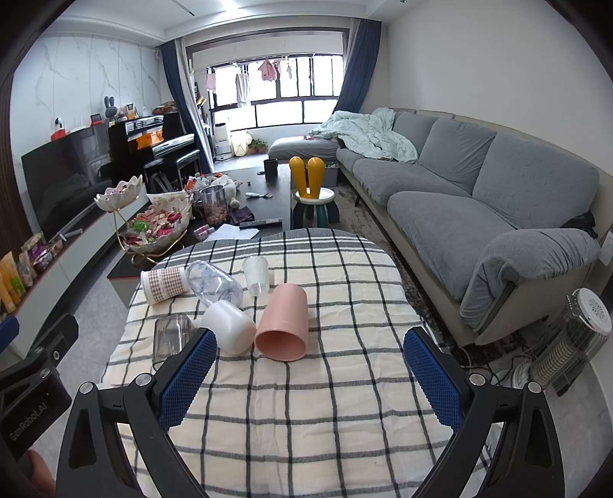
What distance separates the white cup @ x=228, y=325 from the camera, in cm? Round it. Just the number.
31
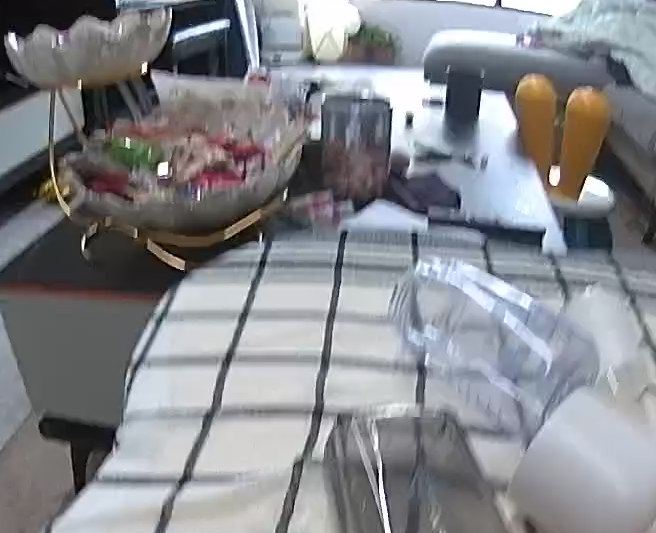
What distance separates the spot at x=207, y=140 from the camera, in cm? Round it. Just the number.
79
